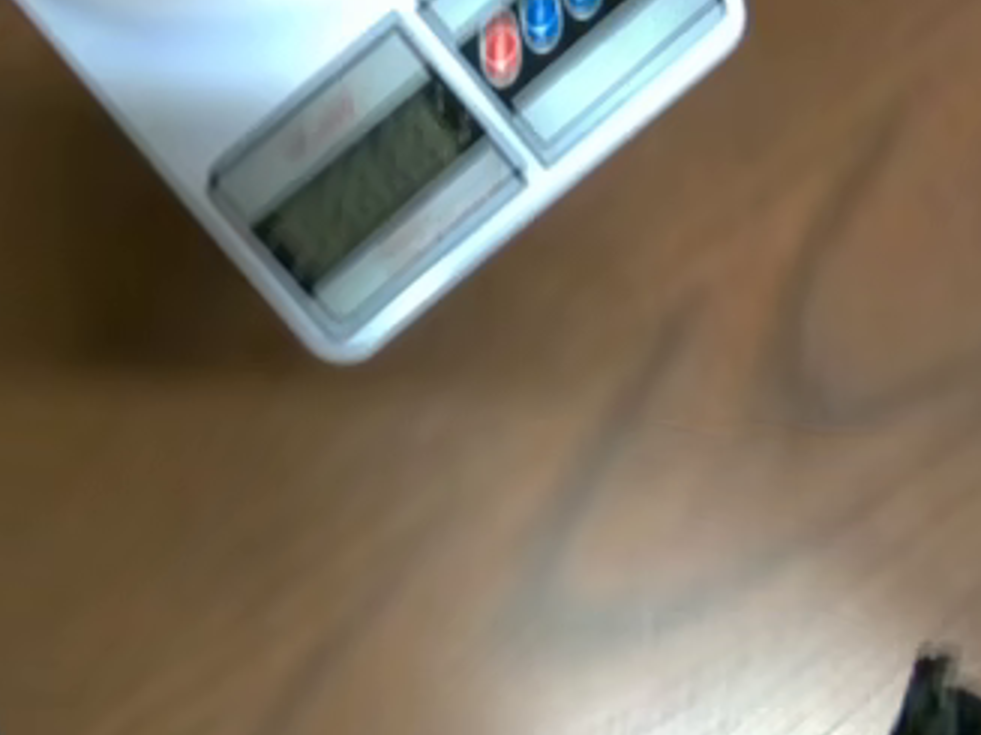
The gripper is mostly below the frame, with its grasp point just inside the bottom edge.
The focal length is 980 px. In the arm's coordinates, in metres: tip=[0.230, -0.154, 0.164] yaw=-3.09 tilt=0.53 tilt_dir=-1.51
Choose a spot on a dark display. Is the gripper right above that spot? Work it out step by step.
Dark display: at (409, 148)
Where the gripper would land: (449, 552)
Offset right in the picture ~ -0.010 m
Offset up in the picture ~ 0.108 m
Picture right, in the arm's axes = (cos(yaw), sin(yaw)) = (cos(-3.09), sin(-3.09)) = (-0.999, -0.052)
Picture up, in the arm's axes = (-sin(yaw), cos(yaw)) = (0.052, -0.999)
Move = offset right * picture right + offset up * picture up = -0.010 * (-0.999, -0.052) + 0.108 * (0.052, -0.999) = (0.016, -0.107) m
Target = tip + move = (0.230, -0.154) + (0.016, -0.107) = (0.246, -0.261) m
Length of the move = sqrt(0.016**2 + (-0.107)**2) = 0.108 m
Lined up (within 0.02 m)? 0.108 >= 0.02, so no
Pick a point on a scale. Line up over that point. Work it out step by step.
Scale: at (382, 43)
Where the gripper would land: (449, 552)
Offset right in the picture ~ -0.018 m
Offset up in the picture ~ 0.135 m
Picture right, in the arm's axes = (cos(yaw), sin(yaw)) = (cos(-3.09), sin(-3.09)) = (-0.999, -0.052)
Picture up, in the arm's axes = (-sin(yaw), cos(yaw)) = (0.052, -0.999)
Move = offset right * picture right + offset up * picture up = -0.018 * (-0.999, -0.052) + 0.135 * (0.052, -0.999) = (0.025, -0.134) m
Target = tip + move = (0.230, -0.154) + (0.025, -0.134) = (0.255, -0.288) m
Length of the move = sqrt(0.025**2 + (-0.134)**2) = 0.136 m
Lined up before the move (within 0.02 m)? 0.136 >= 0.02, so no
